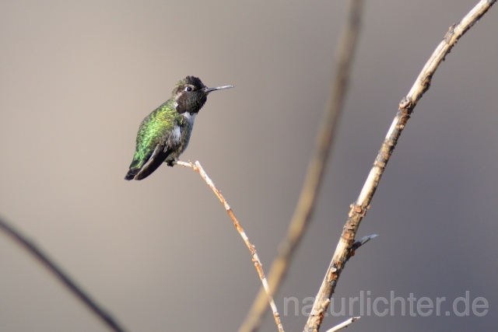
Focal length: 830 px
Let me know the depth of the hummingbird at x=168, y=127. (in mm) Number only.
529
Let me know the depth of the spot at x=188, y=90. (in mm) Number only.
537
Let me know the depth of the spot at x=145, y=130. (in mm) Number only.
523
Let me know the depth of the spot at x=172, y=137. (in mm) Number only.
526
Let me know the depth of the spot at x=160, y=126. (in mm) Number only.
529
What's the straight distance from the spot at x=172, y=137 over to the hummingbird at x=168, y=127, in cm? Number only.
0.7
